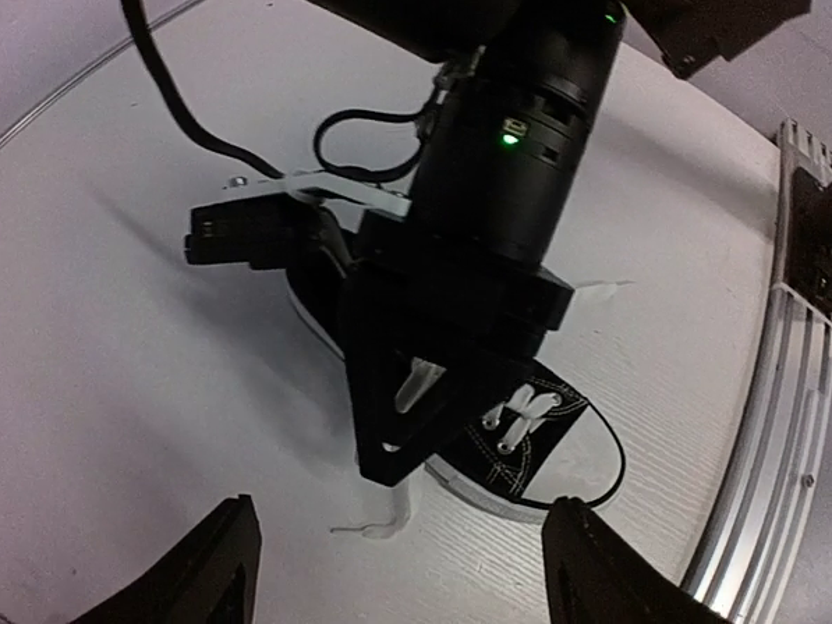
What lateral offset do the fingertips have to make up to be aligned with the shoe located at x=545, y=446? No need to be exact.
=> 8 centimeters right.
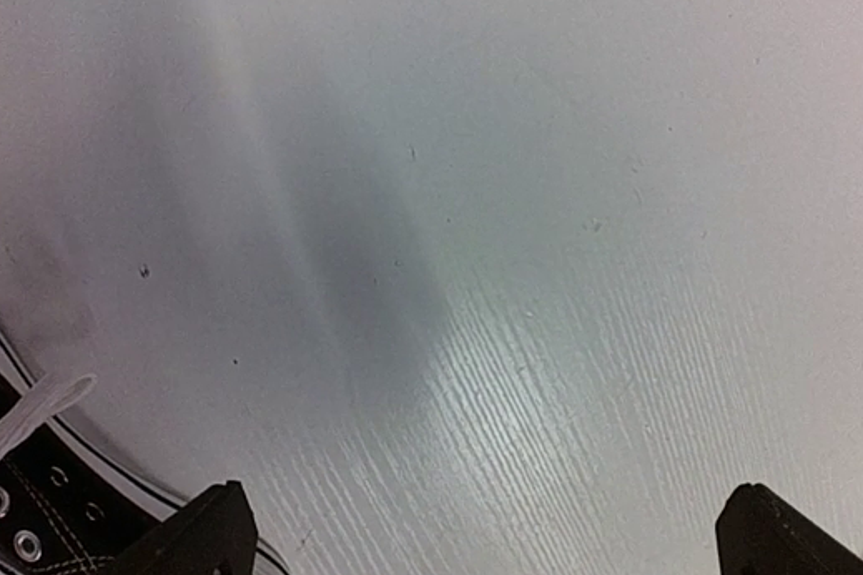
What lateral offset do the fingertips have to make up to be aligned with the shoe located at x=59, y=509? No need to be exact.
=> 14 centimeters left.
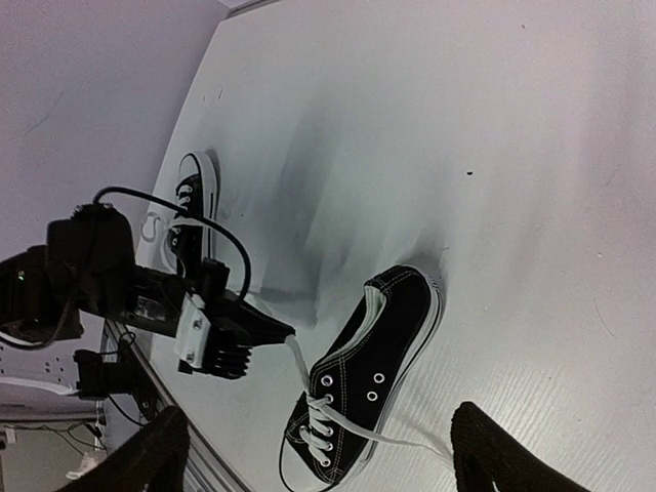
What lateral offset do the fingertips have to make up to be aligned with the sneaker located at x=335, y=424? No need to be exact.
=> 1 centimeter right.
